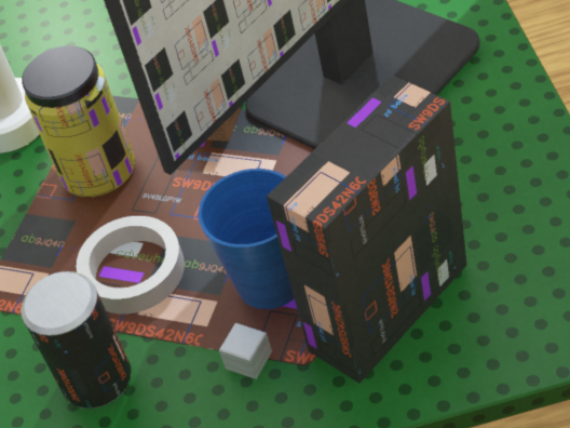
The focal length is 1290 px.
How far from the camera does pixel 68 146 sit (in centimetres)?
125.7

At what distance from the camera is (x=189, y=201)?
1.293 m

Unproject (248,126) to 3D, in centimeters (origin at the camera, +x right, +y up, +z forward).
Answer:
(-3.8, 9.1, 134.8)

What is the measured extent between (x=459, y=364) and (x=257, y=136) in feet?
1.153

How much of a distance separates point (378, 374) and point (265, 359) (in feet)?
0.333

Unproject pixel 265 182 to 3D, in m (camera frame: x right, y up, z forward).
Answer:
(-0.018, 0.029, 1.162)

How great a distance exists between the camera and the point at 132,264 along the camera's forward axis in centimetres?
125.2

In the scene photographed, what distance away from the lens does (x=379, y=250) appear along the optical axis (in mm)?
1042

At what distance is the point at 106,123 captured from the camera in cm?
126.0

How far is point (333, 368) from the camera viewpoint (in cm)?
113.7

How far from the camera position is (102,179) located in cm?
129.7

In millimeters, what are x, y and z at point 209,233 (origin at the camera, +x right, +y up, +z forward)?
(-65, -17, 1116)

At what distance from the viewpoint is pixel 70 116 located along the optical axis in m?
1.227

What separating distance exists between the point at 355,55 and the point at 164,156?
295mm

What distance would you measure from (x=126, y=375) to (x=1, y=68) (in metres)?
0.380

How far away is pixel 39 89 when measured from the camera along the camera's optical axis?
1.223 metres
